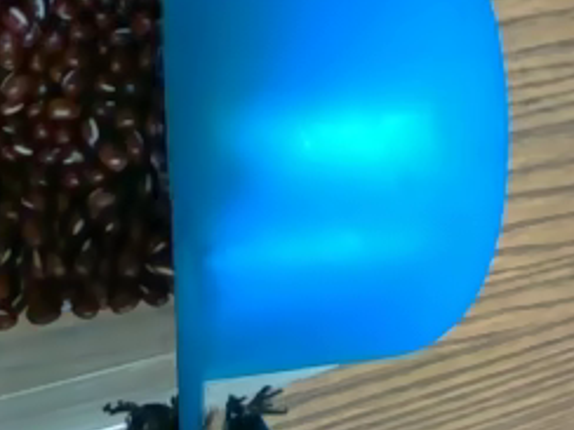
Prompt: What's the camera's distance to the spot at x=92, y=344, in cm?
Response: Approximately 22.2 cm.

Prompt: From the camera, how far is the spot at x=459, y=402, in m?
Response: Close to 0.284 m.

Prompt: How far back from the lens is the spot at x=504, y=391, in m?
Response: 0.291 m, roughly.

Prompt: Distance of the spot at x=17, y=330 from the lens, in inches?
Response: 8.3 in.

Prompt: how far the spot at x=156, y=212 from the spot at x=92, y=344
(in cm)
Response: Somewhere around 6.3 cm.

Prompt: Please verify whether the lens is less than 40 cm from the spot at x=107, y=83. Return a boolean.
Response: true

